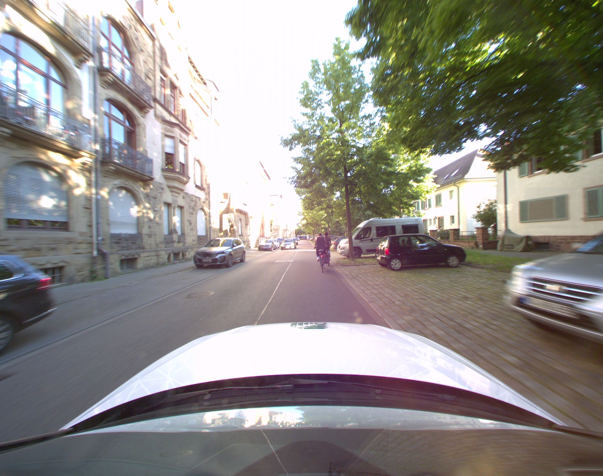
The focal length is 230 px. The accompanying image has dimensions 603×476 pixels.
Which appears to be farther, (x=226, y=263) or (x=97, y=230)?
(x=226, y=263)

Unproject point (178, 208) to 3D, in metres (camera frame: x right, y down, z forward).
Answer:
(-8.39, -1.87, 14.89)

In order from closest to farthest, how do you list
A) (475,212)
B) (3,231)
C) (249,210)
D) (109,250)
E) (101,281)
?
(3,231) → (101,281) → (109,250) → (475,212) → (249,210)

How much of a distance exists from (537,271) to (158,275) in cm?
1125

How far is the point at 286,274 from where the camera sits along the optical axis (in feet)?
30.6

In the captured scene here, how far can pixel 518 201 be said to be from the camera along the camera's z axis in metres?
14.3

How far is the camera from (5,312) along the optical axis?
326cm

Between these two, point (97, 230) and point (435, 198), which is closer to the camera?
point (97, 230)

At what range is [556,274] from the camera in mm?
2698

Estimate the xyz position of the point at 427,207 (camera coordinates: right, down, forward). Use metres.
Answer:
(16.09, -3.81, 29.77)

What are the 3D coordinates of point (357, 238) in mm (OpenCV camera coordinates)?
(3179, 109, 13942)

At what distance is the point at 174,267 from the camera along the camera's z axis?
474 inches

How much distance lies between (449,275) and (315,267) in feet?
18.5

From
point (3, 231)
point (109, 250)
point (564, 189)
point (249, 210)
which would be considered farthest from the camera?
point (249, 210)

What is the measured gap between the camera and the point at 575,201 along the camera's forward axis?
36.9 ft

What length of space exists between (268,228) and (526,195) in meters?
41.0

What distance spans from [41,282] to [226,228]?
793 inches

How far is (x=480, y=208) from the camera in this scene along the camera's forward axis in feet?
59.1

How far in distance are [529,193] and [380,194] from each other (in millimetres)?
9928

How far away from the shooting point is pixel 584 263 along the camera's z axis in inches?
105

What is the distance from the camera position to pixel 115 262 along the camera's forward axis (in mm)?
9432

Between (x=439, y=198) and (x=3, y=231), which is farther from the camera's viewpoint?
(x=439, y=198)

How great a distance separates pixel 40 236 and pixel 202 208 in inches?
441
